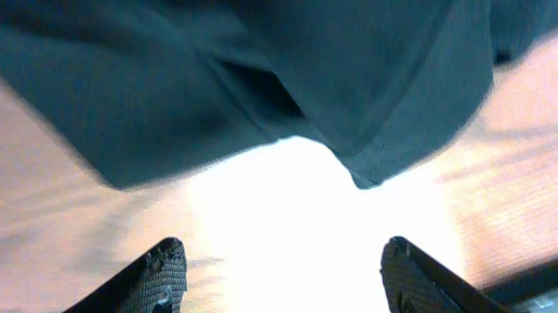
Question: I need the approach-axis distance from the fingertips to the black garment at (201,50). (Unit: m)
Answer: 0.060m

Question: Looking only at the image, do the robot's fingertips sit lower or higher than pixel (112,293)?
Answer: higher

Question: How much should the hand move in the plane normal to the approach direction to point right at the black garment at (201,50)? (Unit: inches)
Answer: left: 1.2in, up: 1.6in

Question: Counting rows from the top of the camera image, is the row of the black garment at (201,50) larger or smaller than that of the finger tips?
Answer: smaller

